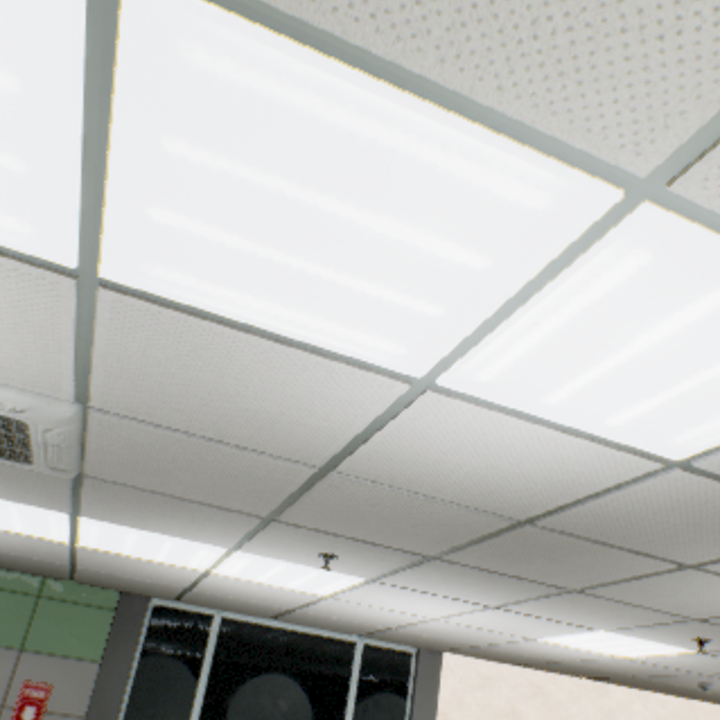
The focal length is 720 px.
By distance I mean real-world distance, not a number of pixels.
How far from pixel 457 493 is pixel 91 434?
159cm

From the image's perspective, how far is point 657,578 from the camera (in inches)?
152

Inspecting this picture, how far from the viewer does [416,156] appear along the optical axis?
1415mm

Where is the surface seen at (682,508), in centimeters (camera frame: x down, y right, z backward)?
(62, 133, -285)

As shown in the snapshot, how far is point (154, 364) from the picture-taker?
242 cm

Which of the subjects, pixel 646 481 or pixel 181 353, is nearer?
pixel 181 353

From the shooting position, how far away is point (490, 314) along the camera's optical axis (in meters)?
1.84

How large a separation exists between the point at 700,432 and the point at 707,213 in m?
1.03

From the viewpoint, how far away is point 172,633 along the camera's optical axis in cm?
727

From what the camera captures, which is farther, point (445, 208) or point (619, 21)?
point (445, 208)

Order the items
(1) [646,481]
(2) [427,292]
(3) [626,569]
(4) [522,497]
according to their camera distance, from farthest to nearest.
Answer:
(3) [626,569] > (4) [522,497] > (1) [646,481] > (2) [427,292]

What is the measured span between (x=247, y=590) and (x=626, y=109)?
221 inches

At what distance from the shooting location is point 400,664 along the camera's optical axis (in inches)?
312

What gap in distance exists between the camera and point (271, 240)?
67.8 inches

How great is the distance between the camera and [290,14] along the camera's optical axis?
3.93ft

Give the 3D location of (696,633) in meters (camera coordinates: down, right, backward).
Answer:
(2.02, 2.48, -5.05)

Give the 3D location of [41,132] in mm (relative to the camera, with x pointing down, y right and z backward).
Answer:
(-451, -636, -1532)

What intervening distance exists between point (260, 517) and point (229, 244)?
8.14 ft

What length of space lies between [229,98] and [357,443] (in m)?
1.65

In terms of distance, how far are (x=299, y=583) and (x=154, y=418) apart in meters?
3.07

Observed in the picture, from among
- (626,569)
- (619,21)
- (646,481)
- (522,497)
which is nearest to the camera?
(619,21)

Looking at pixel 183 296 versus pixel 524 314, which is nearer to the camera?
pixel 524 314

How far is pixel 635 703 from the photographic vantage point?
8646 millimetres
